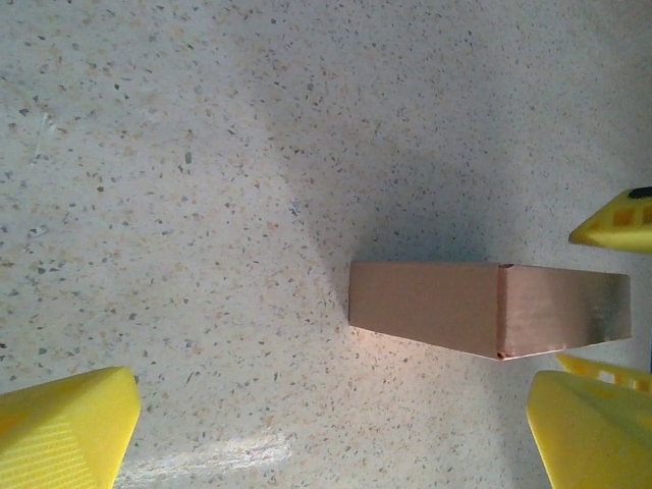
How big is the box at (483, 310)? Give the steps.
True size ~ 17.6 cm
Edges: (349, 305), (631, 317)
Apparent size = sqrt((631 - 349)**2 + (317 - 305)**2) = 282 px
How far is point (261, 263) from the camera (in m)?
0.215
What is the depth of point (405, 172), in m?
0.278
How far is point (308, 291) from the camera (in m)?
0.232
